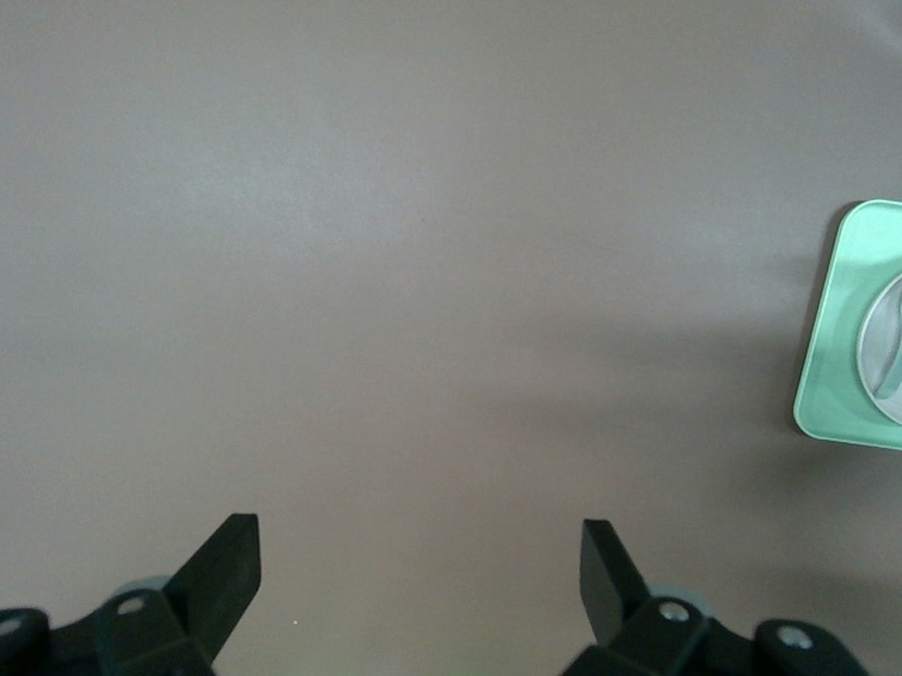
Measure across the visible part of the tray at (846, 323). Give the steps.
True span ≈ 25.6 cm
Opposite edges: (847, 213), (847, 442)
Apparent span = 442 − 213 = 229 px
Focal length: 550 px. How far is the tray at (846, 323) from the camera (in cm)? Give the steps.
Depth = focal length × true span ÷ apparent span = 550 × 25.6 ÷ 229 = 61.5 cm
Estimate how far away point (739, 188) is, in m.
0.580
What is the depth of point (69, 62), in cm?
56.6
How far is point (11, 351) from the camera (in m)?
0.615
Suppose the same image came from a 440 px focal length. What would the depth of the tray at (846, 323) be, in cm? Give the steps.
Depth = focal length × true span ÷ apparent span = 440 × 25.6 ÷ 229 = 49.2 cm
